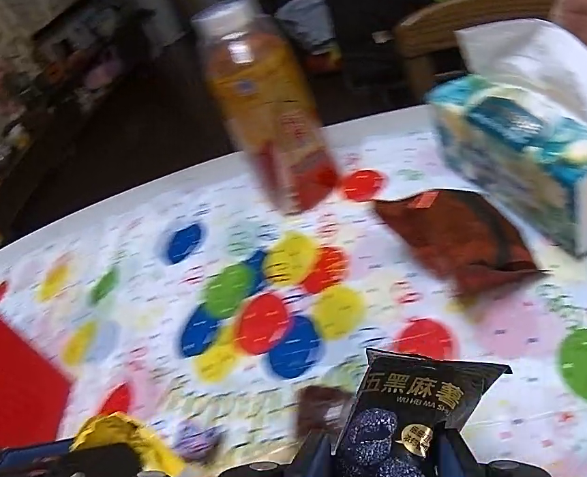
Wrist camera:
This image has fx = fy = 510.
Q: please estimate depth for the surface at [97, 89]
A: approximately 3.489 m
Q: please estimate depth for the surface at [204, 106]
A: approximately 2.772 m
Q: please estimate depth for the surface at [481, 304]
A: approximately 0.297 m
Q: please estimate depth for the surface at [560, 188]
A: approximately 0.268 m
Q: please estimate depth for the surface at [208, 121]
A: approximately 2.577 m
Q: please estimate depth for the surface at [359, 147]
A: approximately 0.478 m
